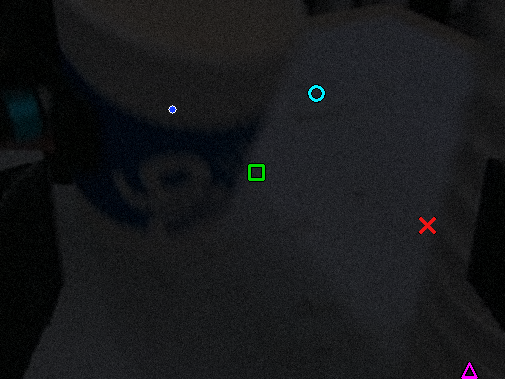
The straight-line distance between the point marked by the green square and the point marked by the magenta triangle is twenty-eight centimetres.
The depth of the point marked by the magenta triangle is sixteen centimetres.
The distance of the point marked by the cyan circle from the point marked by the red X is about twenty centimetres.
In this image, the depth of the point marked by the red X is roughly thirty-eight centimetres.
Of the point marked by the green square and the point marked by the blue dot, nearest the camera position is the point marked by the blue dot.
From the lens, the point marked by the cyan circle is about fifty-four centimetres away.
